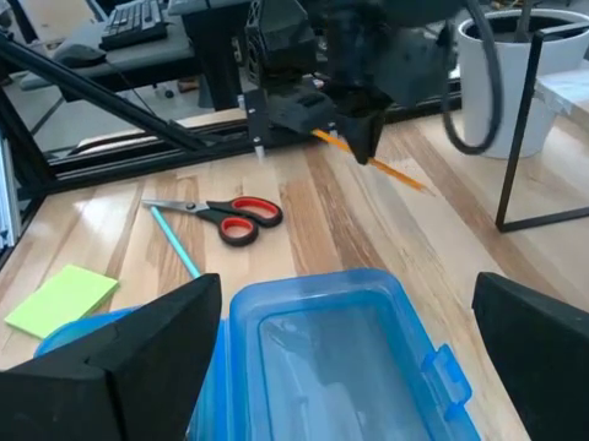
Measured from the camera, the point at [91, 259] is 18 inches away.
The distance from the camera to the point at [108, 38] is 37 inches.
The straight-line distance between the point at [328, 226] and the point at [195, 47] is 26 inches.
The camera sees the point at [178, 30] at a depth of 40 inches.
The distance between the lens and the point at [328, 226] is 17 inches.
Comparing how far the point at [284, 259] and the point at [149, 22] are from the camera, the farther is the point at [149, 22].
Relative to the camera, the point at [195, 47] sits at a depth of 35 inches.
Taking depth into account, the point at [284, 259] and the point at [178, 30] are 33 inches apart.
